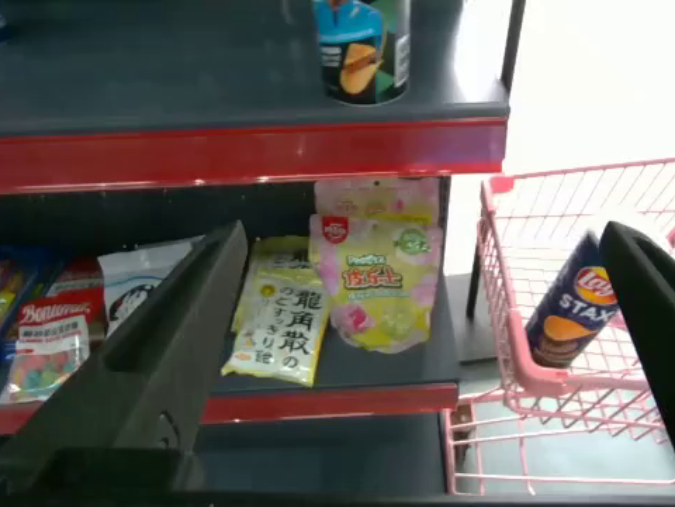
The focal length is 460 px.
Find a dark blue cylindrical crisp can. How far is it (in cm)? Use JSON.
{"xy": [577, 304], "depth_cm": 44.5}
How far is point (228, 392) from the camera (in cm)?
63.9
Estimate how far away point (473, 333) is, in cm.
122.7
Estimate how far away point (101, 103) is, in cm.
35.5
